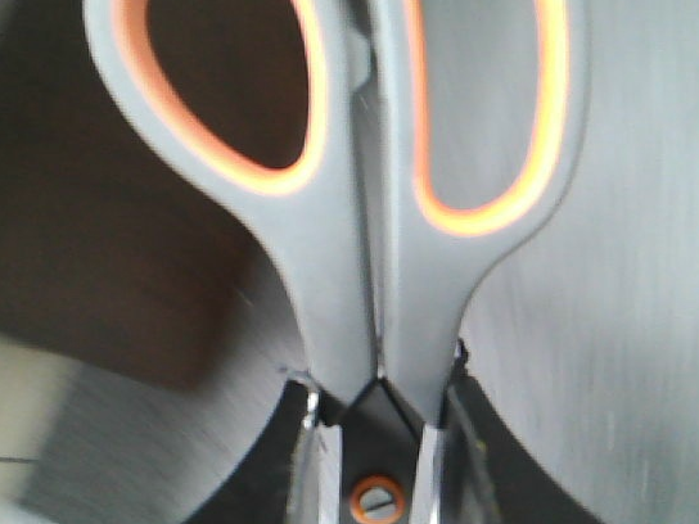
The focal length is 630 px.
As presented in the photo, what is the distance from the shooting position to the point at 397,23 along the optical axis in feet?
0.285

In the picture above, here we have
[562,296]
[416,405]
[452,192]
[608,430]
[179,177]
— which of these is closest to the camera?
[416,405]

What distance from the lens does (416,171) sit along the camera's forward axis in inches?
3.91

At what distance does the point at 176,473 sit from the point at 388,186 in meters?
0.261

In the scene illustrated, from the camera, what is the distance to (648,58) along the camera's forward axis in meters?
0.371

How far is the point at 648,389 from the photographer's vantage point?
0.308 m

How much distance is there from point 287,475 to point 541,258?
10.72 inches

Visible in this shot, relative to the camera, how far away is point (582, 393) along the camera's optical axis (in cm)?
30.9

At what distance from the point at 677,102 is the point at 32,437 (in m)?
0.397

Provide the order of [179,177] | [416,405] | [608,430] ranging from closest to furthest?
[416,405], [179,177], [608,430]

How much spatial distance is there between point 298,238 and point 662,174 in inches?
12.19

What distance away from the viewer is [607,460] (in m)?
0.299

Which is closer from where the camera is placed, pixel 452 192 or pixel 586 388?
pixel 586 388

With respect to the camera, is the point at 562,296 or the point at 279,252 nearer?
the point at 279,252

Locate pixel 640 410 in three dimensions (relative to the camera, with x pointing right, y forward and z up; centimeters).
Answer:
(14.2, 30.6, -7.2)

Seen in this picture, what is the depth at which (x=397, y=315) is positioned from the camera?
111 millimetres

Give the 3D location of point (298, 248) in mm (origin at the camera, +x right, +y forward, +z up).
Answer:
(-8, 104, 2)

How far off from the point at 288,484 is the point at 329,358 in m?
0.030

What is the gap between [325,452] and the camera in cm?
15.5

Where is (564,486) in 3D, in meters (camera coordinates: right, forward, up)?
(0.102, 0.297, -0.106)

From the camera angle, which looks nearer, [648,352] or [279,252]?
[279,252]

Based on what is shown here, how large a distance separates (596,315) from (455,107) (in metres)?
0.147

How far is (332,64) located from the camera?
0.088 m
